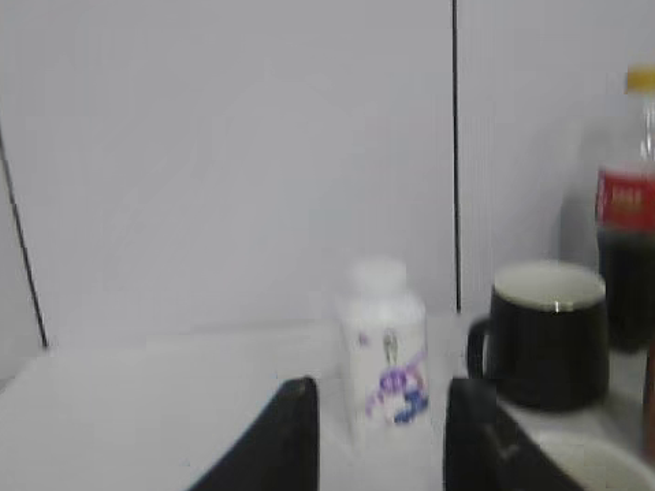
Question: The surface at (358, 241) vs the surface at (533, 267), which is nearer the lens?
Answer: surface at (533, 267)

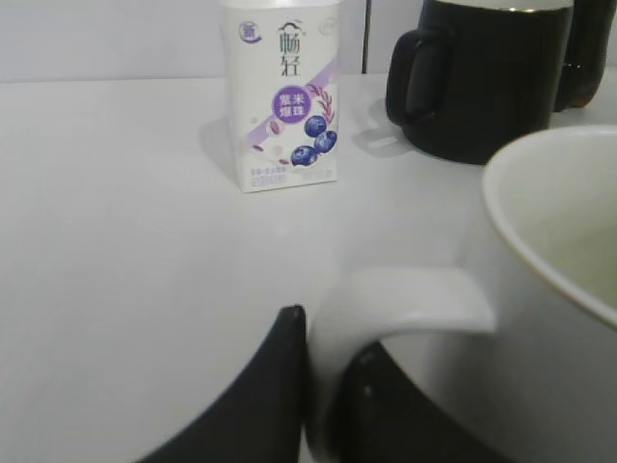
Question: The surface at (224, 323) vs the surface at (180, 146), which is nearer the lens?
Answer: surface at (224, 323)

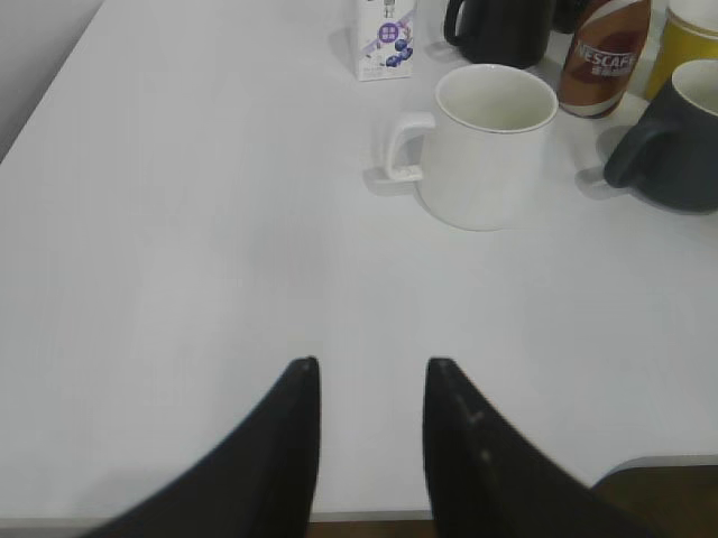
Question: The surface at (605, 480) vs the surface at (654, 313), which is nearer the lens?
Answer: surface at (605, 480)

